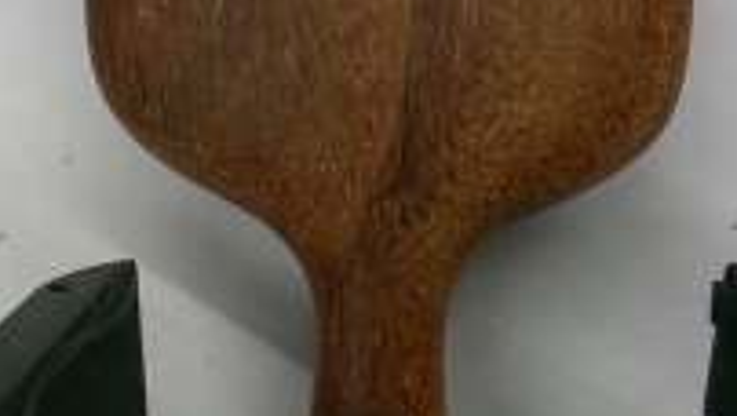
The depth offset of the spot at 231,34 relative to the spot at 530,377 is -1 inch.
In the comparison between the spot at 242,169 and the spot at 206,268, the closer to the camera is the spot at 242,169.
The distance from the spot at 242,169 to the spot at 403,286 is 1 inch.
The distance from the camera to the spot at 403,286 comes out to 4 inches.
